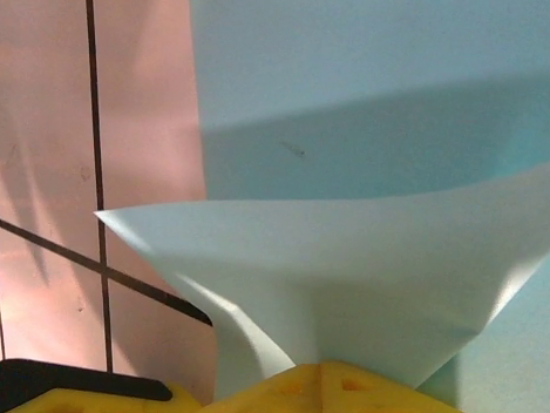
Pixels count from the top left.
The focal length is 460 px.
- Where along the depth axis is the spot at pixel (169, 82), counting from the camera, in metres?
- It's about 0.116 m away.
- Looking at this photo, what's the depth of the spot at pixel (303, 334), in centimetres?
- About 9.5 cm.
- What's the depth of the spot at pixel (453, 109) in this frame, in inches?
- I'd say 2.8 in.
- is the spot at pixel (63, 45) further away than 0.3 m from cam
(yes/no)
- no
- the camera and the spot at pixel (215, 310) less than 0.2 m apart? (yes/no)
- yes
